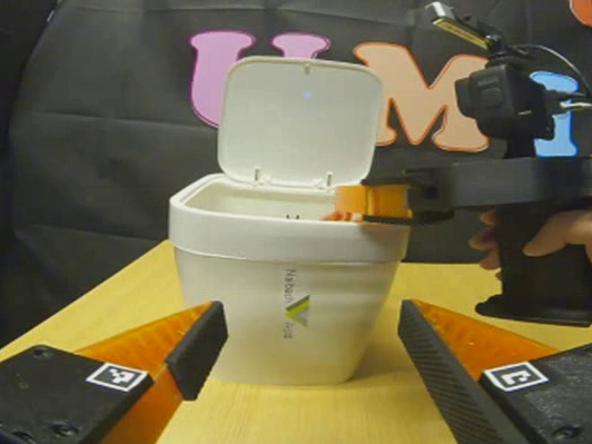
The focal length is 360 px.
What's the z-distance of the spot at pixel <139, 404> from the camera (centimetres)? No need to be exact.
8
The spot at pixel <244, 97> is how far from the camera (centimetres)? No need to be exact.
41
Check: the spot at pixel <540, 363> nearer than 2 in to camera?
No
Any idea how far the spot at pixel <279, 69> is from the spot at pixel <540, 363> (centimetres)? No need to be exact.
42
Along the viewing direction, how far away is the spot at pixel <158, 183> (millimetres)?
805
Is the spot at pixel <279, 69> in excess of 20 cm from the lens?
Yes
